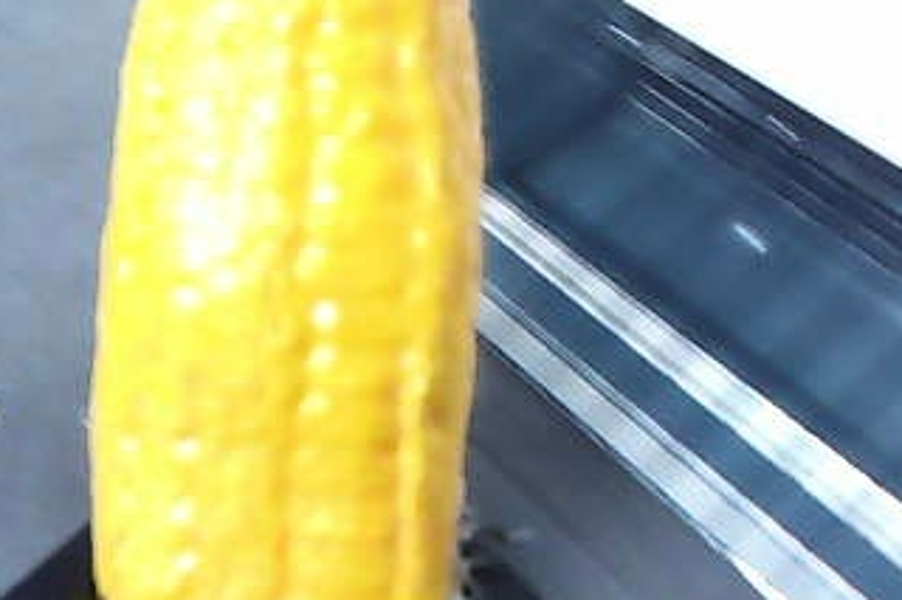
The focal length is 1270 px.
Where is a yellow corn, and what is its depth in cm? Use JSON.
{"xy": [294, 291], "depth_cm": 9.8}
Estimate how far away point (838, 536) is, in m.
0.404
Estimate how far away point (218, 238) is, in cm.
9.9
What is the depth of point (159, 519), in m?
0.101
